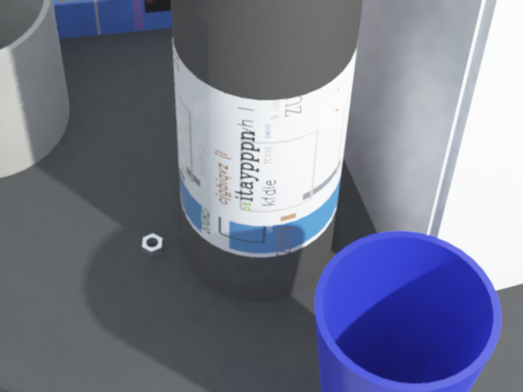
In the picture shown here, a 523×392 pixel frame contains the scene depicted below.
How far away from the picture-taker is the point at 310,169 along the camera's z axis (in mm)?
510

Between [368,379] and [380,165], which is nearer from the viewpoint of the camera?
[368,379]

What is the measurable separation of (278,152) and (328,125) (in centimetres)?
2.4

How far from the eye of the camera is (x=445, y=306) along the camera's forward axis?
0.50 metres

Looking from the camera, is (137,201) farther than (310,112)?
Yes

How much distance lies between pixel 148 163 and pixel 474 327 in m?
0.23

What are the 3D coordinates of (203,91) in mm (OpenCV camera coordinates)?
(-23, -42, 474)

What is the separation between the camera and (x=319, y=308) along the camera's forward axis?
457 millimetres

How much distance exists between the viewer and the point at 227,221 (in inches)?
21.07

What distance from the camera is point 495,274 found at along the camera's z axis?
57.9cm

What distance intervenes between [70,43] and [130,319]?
0.19 metres

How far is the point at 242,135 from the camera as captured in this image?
48.3 centimetres

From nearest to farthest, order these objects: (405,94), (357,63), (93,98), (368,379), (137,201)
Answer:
(368,379), (405,94), (357,63), (137,201), (93,98)

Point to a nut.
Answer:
(152, 240)

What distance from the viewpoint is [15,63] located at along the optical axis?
0.57 meters

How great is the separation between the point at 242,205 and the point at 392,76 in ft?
0.29

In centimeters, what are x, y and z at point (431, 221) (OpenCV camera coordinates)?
(7.6, 1.1, 52.9)

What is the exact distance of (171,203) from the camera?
2.033ft
